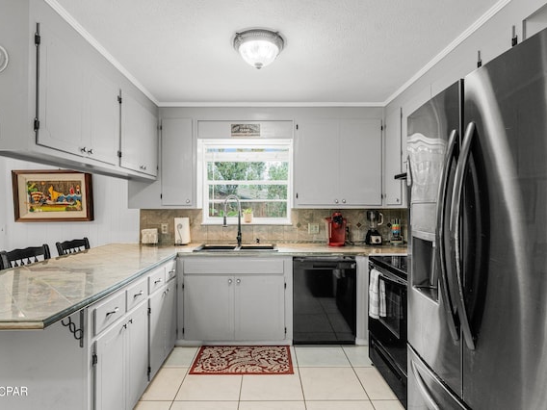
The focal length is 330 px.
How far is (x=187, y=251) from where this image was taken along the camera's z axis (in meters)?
3.13

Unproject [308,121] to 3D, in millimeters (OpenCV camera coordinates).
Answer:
(375, -893, 3541)

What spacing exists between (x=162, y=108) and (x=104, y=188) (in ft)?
3.99

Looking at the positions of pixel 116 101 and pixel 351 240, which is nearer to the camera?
pixel 116 101

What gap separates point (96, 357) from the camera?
1.57 m

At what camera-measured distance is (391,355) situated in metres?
2.40

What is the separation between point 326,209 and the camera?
12.4ft

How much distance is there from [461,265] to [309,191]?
8.35 ft

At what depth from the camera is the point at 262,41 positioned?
6.97 ft

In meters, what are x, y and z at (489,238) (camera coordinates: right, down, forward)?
(0.60, 0.09, 0.93)

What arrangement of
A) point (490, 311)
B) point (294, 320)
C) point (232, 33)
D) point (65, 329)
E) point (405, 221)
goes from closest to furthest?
point (490, 311) → point (65, 329) → point (232, 33) → point (294, 320) → point (405, 221)

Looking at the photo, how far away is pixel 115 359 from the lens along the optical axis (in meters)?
1.78

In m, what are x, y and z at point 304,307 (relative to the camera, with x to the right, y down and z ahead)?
(0.30, 0.97, 3.14)

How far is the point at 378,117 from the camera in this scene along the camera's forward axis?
3.57 meters

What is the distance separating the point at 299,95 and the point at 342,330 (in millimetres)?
2328

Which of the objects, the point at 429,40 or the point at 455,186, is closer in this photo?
the point at 455,186

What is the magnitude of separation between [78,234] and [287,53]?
322cm

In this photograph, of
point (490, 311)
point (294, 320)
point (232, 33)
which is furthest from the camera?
point (294, 320)

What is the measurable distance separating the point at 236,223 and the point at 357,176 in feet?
4.75

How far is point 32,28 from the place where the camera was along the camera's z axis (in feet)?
5.30

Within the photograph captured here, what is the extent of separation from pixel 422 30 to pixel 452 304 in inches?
71.6

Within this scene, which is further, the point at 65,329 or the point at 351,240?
the point at 351,240

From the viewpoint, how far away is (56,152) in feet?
5.91
